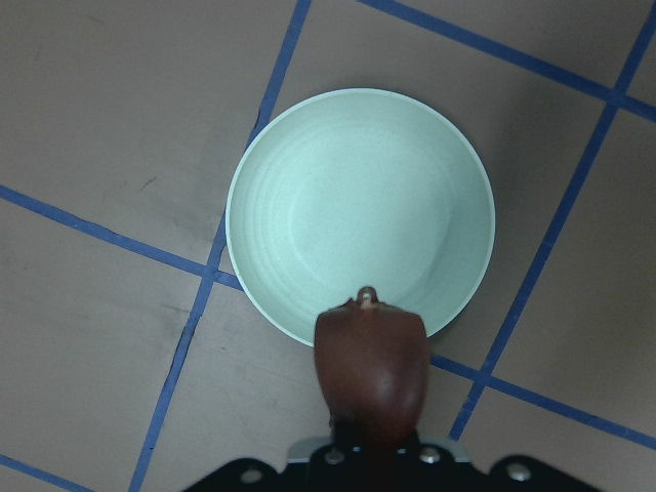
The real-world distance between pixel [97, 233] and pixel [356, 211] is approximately 21.3 cm.
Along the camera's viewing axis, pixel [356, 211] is 37.3 cm out.
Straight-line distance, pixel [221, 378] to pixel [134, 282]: 11.0 cm.
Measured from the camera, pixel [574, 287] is 37.7 cm away.
